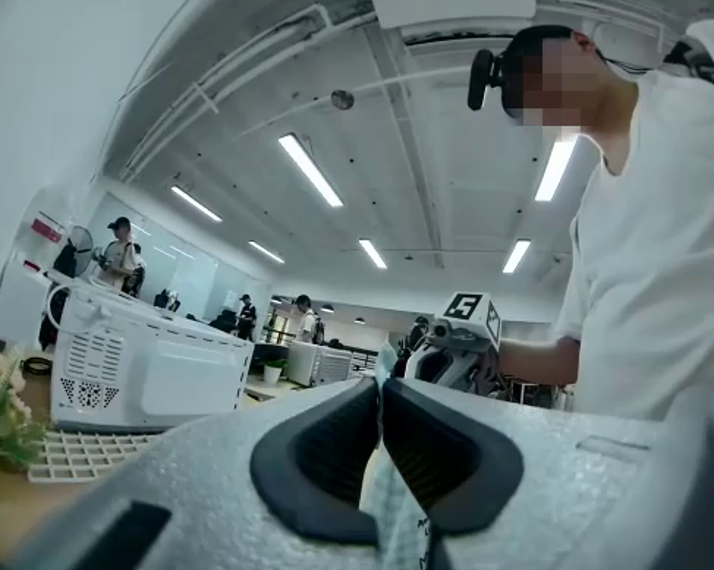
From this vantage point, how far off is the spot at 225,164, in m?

3.741 meters, roughly.

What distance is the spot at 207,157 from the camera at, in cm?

Somewhere near 359.6 centimeters.

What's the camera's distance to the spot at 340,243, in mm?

Approximately 5760 millimeters.

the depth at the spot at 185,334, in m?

I'd estimate 0.430 meters.

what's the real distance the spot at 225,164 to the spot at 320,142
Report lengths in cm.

Straight line: 226.8 centimeters.

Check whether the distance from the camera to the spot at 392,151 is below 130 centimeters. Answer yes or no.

no

